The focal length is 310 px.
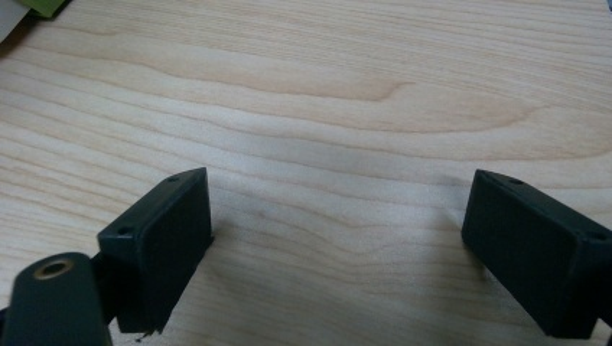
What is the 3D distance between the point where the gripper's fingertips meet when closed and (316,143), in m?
0.02

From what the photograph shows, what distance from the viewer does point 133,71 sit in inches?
5.27

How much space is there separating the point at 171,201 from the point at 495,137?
113 mm

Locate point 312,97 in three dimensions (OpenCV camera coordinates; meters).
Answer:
(0.003, -0.031, 0.126)

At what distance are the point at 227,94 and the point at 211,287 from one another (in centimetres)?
7.5

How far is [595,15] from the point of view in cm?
14.8

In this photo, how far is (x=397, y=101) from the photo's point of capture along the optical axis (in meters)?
0.12

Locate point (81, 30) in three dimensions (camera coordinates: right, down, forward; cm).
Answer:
(-10.5, -6.7, 14.6)

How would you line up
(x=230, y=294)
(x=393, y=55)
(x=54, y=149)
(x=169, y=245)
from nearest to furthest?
(x=169, y=245), (x=230, y=294), (x=54, y=149), (x=393, y=55)

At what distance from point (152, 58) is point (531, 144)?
0.16 m

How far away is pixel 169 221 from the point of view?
0.07 metres

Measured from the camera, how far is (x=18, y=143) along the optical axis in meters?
0.12

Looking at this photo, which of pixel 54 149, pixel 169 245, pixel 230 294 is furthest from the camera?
pixel 54 149

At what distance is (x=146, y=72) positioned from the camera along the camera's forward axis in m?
0.13

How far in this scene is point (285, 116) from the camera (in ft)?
0.40

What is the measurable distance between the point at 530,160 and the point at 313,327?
0.10m

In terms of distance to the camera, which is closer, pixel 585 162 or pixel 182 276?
pixel 182 276

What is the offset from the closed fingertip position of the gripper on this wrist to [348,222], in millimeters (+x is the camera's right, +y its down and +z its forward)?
(5, 8, -10)

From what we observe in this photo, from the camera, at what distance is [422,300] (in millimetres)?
91

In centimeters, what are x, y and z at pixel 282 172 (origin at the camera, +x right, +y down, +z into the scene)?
(-0.8, -0.1, 11.1)

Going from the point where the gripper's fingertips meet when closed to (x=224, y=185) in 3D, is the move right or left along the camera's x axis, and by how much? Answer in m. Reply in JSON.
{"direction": "left", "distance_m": 0.037}

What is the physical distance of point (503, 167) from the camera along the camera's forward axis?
111 mm

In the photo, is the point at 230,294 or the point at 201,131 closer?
the point at 230,294

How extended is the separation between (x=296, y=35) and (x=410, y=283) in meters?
0.11

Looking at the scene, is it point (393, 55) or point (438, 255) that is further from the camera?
point (393, 55)

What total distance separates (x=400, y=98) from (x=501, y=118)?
0.04 m

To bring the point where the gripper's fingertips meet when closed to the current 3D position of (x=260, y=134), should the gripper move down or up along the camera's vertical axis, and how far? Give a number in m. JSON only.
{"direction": "up", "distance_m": 0.023}
